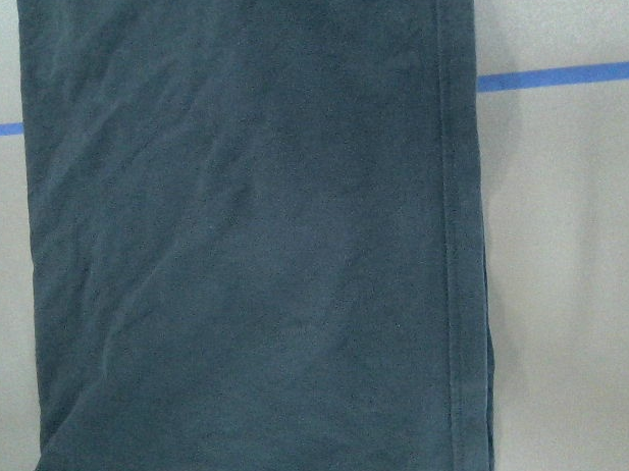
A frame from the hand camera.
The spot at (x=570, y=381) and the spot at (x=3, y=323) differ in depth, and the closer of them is the spot at (x=570, y=381).
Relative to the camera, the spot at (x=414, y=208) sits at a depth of 0.299 metres.
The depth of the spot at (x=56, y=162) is 0.386 metres.
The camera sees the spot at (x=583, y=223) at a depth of 0.276 metres.
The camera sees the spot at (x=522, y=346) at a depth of 0.290 metres.
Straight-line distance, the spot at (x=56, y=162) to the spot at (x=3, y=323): 0.159 metres.
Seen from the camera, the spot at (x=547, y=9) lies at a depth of 0.275 metres.
